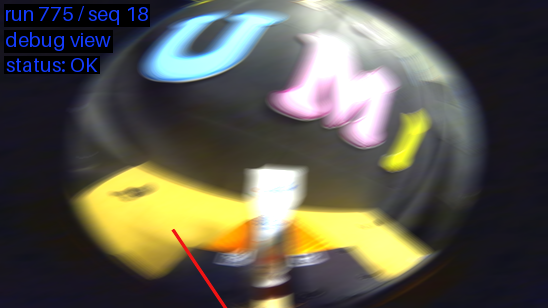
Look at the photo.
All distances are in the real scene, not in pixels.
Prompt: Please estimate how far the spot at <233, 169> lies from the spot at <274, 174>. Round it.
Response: 23 centimeters

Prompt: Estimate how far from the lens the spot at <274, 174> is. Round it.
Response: 14 centimeters

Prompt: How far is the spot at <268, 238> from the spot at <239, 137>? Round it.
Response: 25 centimeters

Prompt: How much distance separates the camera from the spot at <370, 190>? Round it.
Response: 45 centimeters

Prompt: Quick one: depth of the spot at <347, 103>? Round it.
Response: 29 centimeters

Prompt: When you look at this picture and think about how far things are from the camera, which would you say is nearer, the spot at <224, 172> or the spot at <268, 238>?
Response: the spot at <268, 238>

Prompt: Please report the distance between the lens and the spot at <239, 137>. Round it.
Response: 30 centimeters

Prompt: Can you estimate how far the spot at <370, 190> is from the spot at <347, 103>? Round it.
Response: 41 centimeters

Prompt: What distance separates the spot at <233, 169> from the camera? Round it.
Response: 34 centimeters

